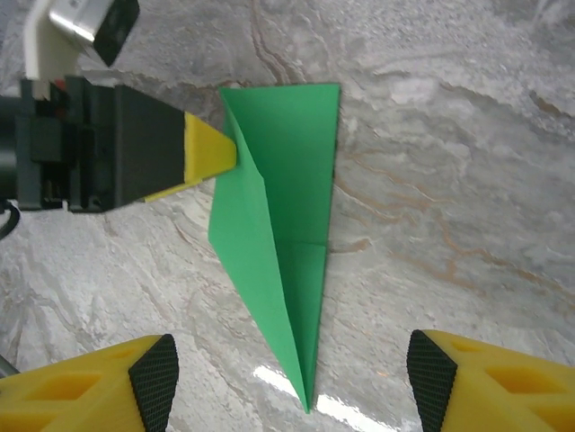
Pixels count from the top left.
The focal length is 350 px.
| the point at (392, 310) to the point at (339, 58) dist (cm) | 15.4 |
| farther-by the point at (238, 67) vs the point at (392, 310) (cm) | 8.7 |
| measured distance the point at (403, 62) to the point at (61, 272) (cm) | 36.5 |
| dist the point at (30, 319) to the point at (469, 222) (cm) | 43.3 |
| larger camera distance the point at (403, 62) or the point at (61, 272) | point at (61, 272) |
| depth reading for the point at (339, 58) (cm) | 22.0 |
